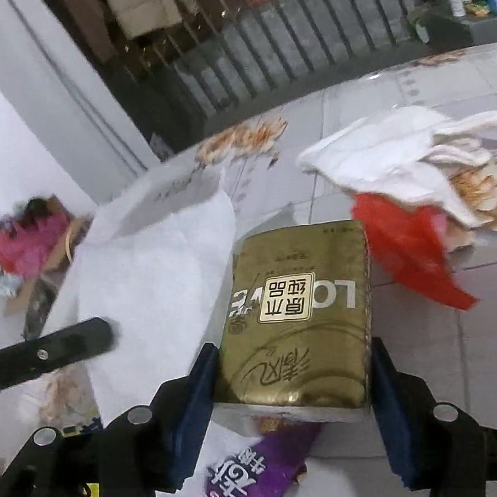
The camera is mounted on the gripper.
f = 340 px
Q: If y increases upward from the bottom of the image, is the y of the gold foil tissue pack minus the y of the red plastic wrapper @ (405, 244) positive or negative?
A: negative
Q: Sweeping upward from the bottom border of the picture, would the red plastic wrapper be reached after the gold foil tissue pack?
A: yes
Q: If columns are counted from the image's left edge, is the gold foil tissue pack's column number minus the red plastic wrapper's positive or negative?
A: negative
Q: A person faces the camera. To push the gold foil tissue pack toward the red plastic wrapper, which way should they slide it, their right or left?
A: left
